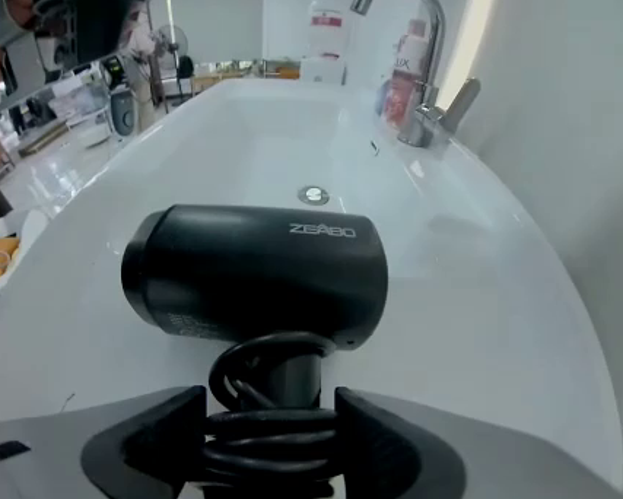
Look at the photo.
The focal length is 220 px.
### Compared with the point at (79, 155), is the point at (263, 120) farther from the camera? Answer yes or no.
no

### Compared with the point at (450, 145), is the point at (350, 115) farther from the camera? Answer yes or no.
yes

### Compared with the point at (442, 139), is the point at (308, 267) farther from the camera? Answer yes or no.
no

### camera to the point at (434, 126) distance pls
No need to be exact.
36 cm or so.

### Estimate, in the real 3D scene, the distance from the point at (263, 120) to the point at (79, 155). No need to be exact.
It's about 243 cm.

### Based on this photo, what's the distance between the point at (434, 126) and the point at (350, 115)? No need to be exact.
25 cm

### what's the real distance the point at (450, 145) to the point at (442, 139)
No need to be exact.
About 2 cm apart.

